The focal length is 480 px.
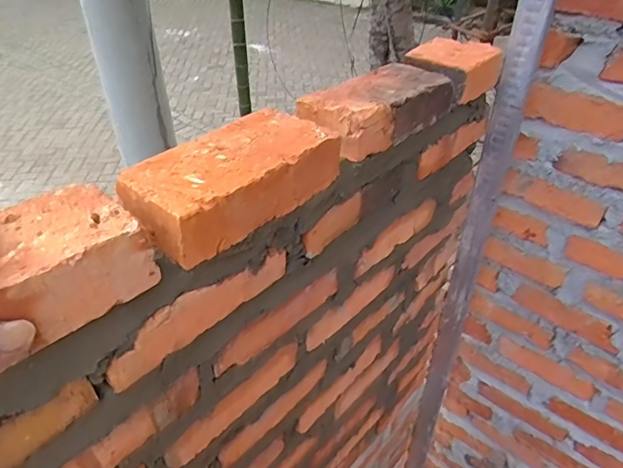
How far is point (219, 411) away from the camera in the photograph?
41.4cm

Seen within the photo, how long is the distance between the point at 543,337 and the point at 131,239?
0.686 m

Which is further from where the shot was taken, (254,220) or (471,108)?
(471,108)

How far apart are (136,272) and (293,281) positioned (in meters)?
0.164

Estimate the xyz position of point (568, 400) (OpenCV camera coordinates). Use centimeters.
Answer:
(41.1, 26.6, 77.2)

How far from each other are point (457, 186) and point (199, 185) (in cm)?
39.2

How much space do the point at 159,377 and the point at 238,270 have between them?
0.092 metres

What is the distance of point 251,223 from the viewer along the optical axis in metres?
0.342

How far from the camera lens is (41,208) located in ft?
0.947

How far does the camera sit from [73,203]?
0.953ft

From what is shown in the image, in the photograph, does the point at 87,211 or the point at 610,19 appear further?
the point at 610,19

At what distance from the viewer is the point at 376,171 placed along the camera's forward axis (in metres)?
0.446

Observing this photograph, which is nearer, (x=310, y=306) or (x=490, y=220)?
(x=310, y=306)

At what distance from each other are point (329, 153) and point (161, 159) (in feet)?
0.420

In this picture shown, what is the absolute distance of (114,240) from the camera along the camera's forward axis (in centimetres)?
26.2

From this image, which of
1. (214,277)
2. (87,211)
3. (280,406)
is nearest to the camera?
(87,211)

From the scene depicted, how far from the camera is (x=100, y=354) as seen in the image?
11.15 inches

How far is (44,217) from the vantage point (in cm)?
28.1

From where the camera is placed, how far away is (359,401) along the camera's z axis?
0.673 meters

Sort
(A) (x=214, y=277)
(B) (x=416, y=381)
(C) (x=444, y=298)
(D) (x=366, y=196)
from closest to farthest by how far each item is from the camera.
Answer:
(A) (x=214, y=277), (D) (x=366, y=196), (C) (x=444, y=298), (B) (x=416, y=381)

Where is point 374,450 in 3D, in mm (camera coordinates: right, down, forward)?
(109, 374, 834)

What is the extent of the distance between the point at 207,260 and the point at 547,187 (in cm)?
50.1

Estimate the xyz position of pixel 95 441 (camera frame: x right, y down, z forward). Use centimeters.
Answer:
(-14.1, 13.6, 31.5)
